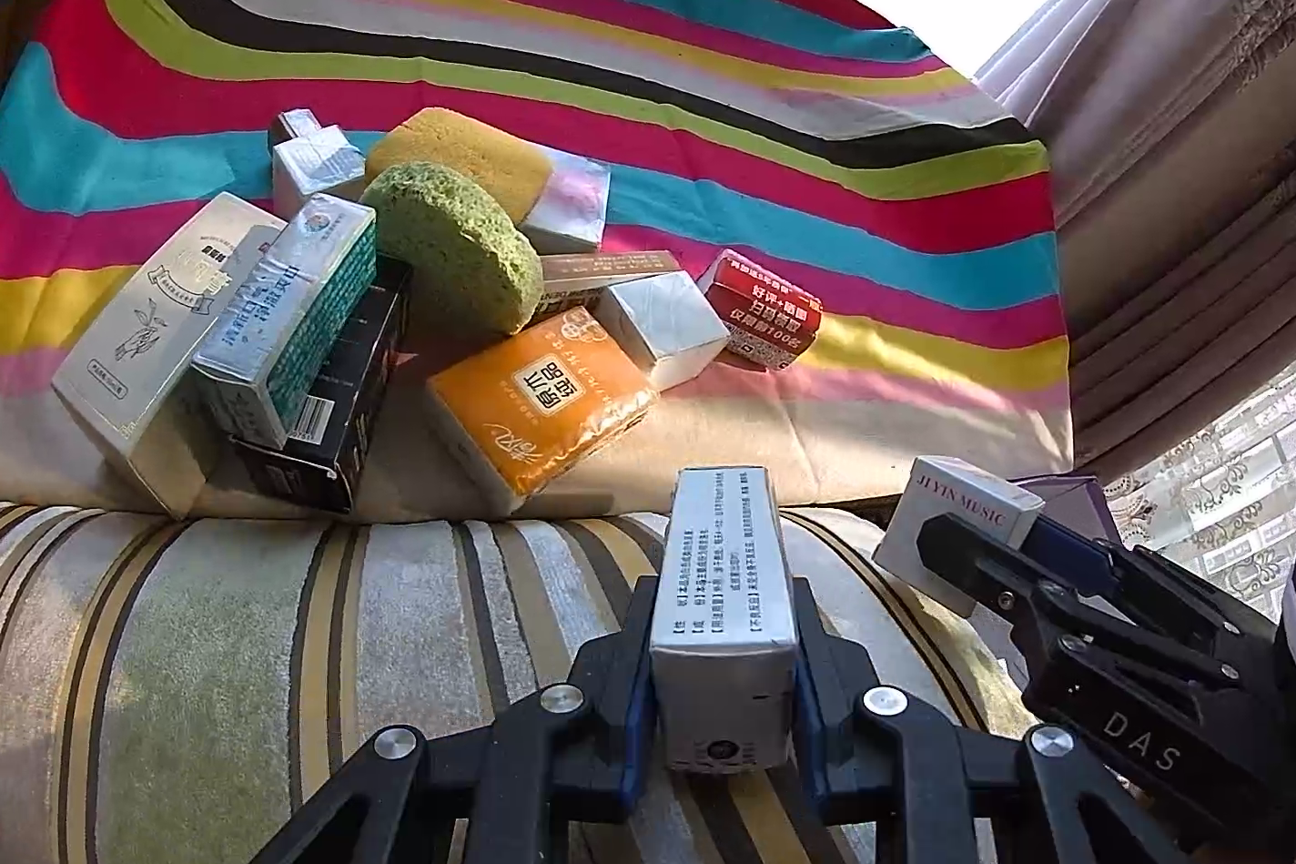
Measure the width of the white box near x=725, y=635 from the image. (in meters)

Edge to edge, the white box near x=725, y=635 spans 0.024 meters.

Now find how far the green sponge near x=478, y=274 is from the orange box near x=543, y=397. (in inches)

The orange box near x=543, y=397 and the green sponge near x=478, y=274 are 1.9 inches apart.

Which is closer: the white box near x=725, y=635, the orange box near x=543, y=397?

Weighing the white box near x=725, y=635 against the orange box near x=543, y=397 for camera distance, the nearer is the white box.

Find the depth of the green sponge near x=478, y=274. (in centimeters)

The camera sees the green sponge near x=478, y=274 at a depth of 16.5 centimeters.

